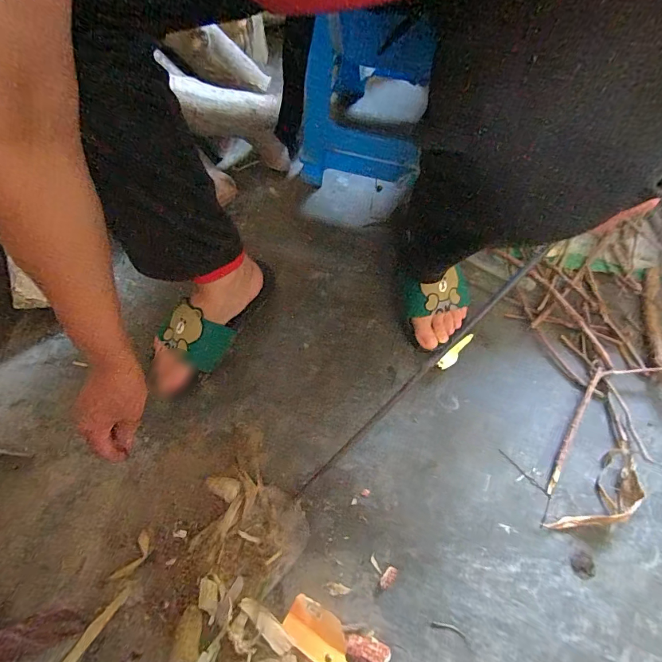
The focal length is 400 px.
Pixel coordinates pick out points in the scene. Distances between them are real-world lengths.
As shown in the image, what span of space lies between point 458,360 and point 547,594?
0.964ft

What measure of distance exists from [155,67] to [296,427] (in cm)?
41.7

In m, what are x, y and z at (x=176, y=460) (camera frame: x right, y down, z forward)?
(-0.208, 0.173, 0.511)

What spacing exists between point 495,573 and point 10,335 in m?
0.738

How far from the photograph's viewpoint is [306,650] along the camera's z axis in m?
0.406

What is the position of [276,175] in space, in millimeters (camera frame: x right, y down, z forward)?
(-102, -279, 730)

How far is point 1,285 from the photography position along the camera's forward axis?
55.9 cm

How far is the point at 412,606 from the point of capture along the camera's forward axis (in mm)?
442

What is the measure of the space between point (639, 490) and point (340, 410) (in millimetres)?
370

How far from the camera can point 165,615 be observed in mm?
426

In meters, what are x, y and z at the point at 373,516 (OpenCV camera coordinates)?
(0.050, 0.230, 0.483)

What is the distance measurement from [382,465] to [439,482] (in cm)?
7.4

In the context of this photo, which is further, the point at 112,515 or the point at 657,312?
the point at 657,312

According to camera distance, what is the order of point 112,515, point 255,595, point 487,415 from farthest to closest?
point 487,415
point 112,515
point 255,595

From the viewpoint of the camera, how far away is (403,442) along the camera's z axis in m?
0.525

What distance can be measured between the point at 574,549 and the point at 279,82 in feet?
3.242

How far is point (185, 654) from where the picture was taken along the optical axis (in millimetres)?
400

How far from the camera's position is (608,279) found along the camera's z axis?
2.077 feet

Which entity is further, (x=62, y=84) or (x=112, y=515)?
(x=112, y=515)

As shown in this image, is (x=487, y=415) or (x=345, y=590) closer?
(x=345, y=590)

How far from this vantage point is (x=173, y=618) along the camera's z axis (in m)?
0.424

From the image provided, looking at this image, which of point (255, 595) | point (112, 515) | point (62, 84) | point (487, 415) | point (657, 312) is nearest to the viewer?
point (62, 84)

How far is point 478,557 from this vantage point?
46.7cm
